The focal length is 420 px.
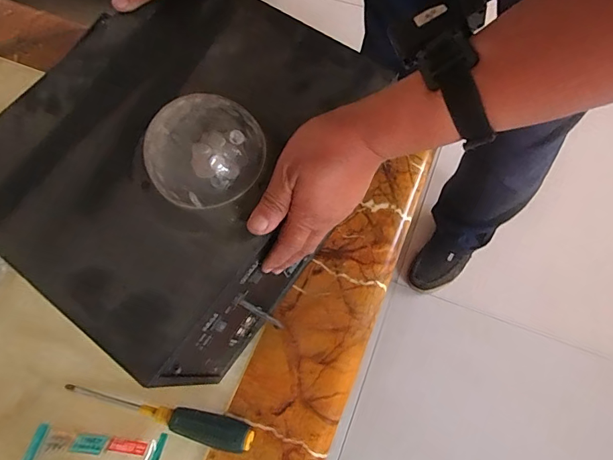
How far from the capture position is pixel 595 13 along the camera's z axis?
208mm

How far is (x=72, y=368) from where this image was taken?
51.4 centimetres

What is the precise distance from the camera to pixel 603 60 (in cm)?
21.4

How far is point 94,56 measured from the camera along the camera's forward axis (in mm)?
423

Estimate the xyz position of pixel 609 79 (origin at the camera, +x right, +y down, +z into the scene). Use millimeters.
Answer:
(168, -84, 219)

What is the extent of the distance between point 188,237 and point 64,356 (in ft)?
0.958

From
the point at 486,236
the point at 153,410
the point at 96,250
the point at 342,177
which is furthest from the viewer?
the point at 486,236

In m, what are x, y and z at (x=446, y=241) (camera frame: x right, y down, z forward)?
(0.312, 0.025, 0.916)

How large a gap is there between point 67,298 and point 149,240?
0.075 metres

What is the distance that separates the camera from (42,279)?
0.349 metres

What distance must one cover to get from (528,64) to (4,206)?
1.371ft

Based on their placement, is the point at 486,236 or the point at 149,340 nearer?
the point at 149,340

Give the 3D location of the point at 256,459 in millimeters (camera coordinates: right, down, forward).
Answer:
(-52, 246, 466)

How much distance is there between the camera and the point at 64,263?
1.157 feet

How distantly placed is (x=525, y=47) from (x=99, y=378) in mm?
533

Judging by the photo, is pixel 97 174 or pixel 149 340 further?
pixel 97 174

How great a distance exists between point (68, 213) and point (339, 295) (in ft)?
0.978

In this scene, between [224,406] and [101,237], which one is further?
[224,406]

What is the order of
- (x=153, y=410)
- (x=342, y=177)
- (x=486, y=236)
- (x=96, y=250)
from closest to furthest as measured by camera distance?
(x=342, y=177) < (x=96, y=250) < (x=153, y=410) < (x=486, y=236)

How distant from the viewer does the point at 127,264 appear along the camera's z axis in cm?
34.6

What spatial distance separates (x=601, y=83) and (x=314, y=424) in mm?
413

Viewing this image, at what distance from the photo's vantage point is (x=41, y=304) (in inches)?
21.50

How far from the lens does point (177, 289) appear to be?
336 mm
